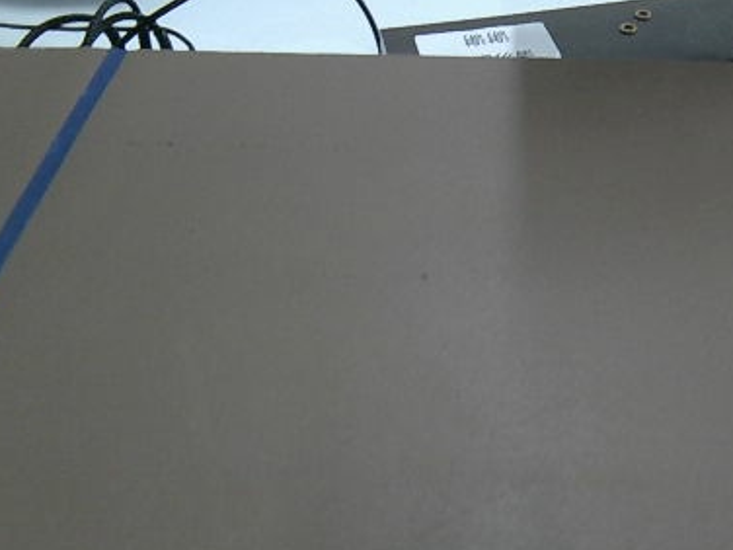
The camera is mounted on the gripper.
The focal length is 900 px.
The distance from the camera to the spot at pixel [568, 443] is 29.5 cm.
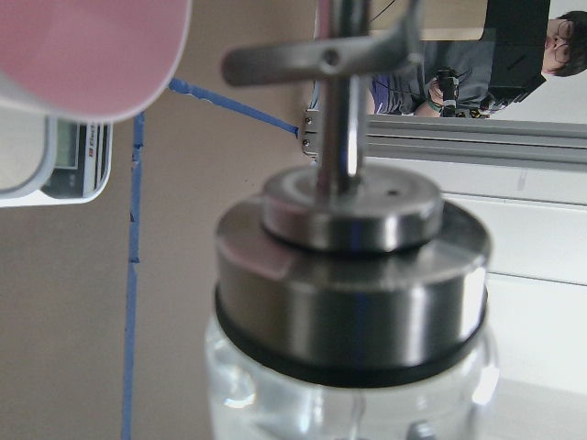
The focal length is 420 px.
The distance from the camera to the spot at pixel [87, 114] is 8.4 cm.
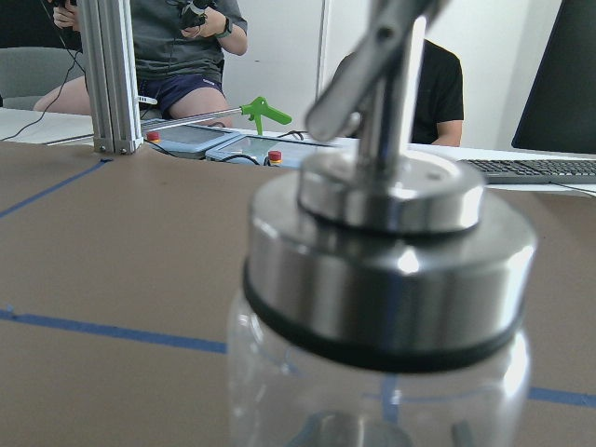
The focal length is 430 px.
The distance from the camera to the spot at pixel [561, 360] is 29.0 cm.
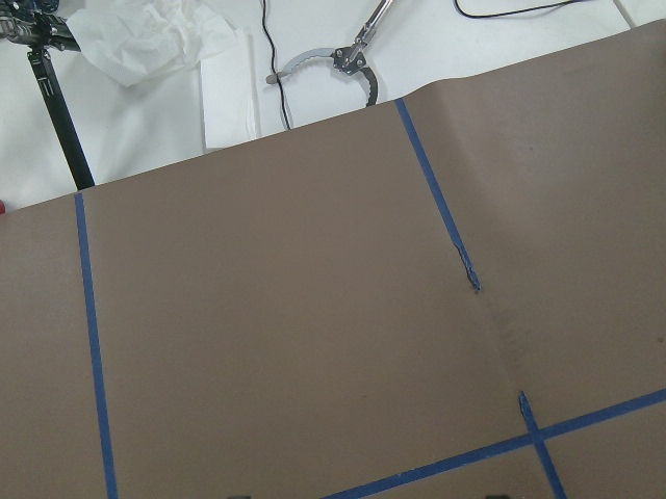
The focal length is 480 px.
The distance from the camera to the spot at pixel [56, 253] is 55.6 cm.
